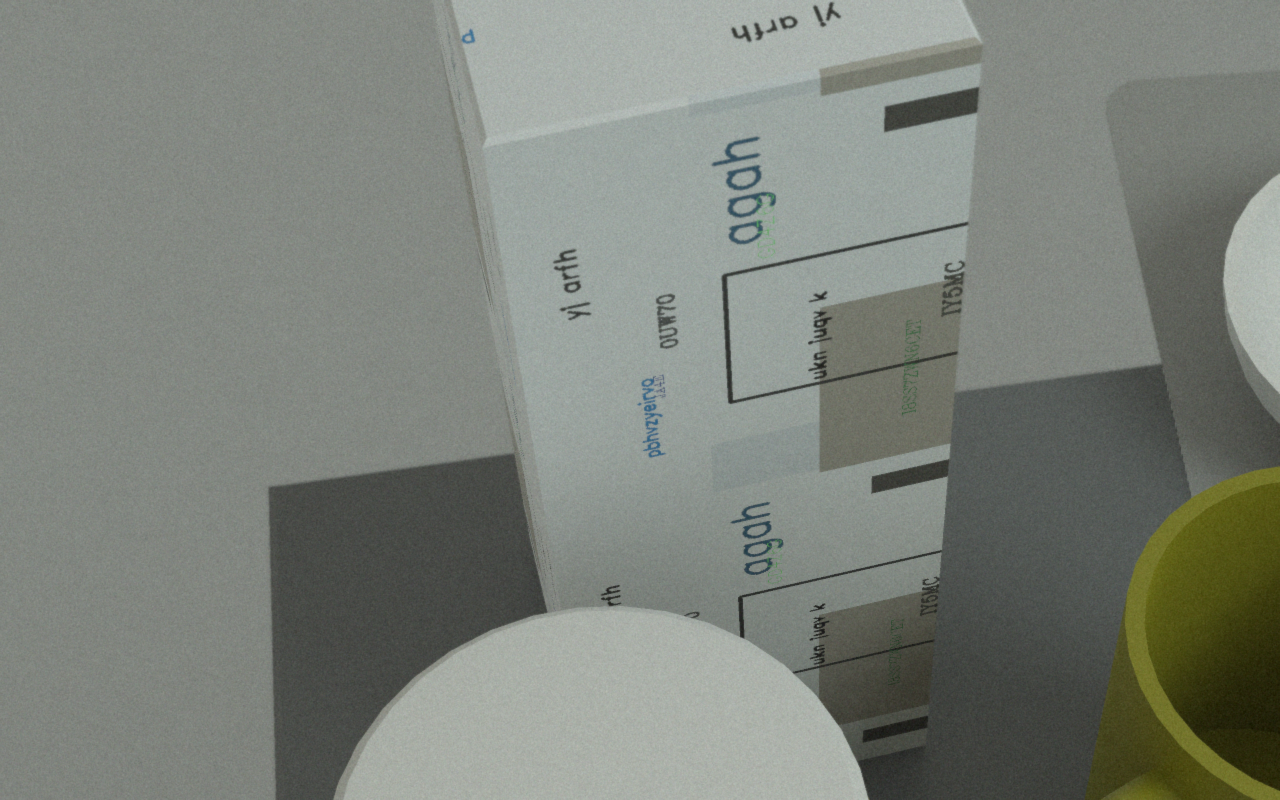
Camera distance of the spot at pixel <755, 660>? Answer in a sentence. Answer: The camera sees the spot at pixel <755, 660> at a depth of 317 mm.
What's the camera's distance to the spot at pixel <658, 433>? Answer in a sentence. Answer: The depth of the spot at pixel <658, 433> is 328 mm.
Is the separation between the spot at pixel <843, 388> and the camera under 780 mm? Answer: yes
